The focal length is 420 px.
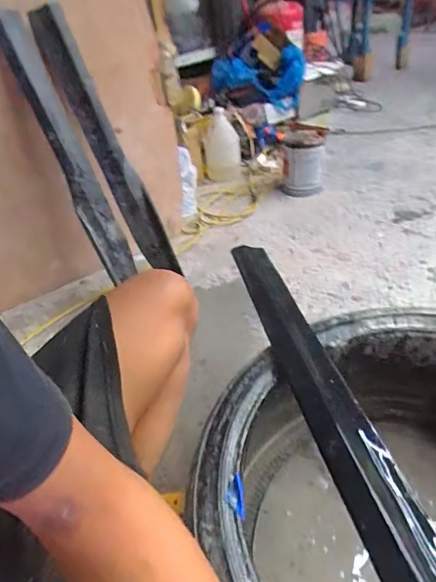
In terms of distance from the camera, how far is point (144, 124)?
1188 millimetres

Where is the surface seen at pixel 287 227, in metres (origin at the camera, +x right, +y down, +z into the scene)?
(0.239, -0.220, 1.458)

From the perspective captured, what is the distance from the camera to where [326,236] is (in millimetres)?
1391

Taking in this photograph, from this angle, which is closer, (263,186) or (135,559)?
(135,559)

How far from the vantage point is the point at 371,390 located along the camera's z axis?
2.708 feet

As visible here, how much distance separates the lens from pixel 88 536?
0.921ft

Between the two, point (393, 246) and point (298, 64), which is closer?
point (393, 246)

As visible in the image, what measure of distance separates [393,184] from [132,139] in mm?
1050

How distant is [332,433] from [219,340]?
1.961 feet

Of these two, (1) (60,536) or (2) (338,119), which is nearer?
(1) (60,536)

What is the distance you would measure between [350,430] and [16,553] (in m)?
0.36

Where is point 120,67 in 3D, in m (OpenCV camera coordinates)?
(-0.260, -0.593, 1.115)

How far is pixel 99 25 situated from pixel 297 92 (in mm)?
1061

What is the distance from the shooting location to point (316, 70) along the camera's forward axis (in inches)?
84.81

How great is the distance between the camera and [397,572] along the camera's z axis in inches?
15.38

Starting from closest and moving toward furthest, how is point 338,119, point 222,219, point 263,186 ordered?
point 222,219 → point 263,186 → point 338,119

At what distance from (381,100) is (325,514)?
2331mm

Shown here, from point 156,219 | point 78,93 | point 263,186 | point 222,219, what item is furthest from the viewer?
point 263,186

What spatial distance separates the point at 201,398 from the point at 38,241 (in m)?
0.62

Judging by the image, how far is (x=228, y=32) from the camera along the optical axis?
74.22 inches

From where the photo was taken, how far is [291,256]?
4.306 feet

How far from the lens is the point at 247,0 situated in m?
1.68

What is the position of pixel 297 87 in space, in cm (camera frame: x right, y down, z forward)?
(35.3, -90.2, 186.9)
